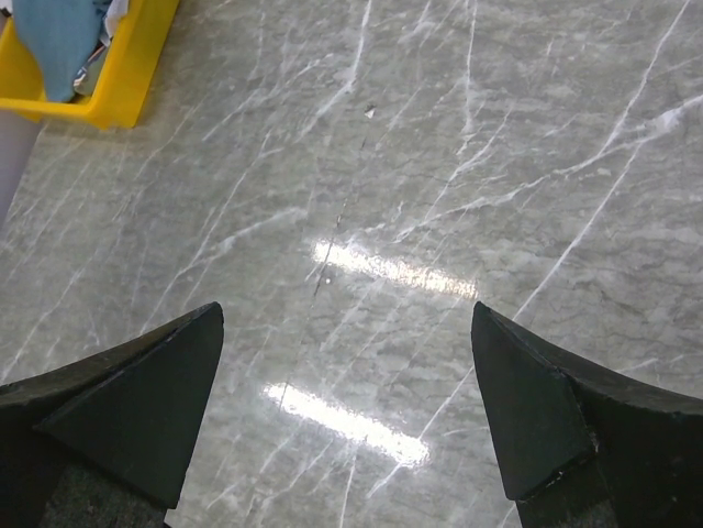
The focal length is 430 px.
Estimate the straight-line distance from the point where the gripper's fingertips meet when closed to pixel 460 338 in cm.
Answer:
19.8

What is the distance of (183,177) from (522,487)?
462mm

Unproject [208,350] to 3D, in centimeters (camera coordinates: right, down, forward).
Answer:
(-4.8, 2.8, 13.6)

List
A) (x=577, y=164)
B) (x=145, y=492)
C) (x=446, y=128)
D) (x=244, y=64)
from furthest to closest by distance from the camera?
(x=244, y=64), (x=446, y=128), (x=577, y=164), (x=145, y=492)

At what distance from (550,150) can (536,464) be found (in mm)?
291

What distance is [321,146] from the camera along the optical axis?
41.2 centimetres

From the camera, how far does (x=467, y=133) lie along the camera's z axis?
1.177 ft

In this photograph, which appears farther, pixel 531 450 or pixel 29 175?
pixel 29 175

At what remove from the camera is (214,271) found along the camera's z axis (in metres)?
0.43

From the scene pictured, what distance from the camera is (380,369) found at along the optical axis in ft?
1.13

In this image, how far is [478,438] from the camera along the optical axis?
307mm

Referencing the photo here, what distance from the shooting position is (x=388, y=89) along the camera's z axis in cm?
39.7

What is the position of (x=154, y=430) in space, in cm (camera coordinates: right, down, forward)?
(-4.9, 4.0, 10.2)

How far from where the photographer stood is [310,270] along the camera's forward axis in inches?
15.28

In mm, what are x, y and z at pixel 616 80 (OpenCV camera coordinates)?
(193, -136, 322)

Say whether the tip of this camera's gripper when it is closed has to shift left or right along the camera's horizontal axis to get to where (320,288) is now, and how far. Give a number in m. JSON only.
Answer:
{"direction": "left", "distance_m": 0.030}

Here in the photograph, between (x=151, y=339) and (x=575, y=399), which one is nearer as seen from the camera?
(x=575, y=399)

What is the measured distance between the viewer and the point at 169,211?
47.1 centimetres

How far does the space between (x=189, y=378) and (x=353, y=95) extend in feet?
1.15

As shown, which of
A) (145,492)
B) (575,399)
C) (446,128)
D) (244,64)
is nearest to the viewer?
(575,399)

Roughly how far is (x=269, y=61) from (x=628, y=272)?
1.297ft

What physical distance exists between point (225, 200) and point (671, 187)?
383mm

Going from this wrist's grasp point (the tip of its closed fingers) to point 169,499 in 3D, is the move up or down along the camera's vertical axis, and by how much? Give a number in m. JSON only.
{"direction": "down", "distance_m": 0.043}

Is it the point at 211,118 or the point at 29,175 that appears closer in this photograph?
the point at 211,118

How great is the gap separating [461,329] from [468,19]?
0.27 m

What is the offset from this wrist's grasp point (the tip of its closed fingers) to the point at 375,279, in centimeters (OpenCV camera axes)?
(1.8, -0.4, 21.3)

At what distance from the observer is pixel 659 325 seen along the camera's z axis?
28.0 cm
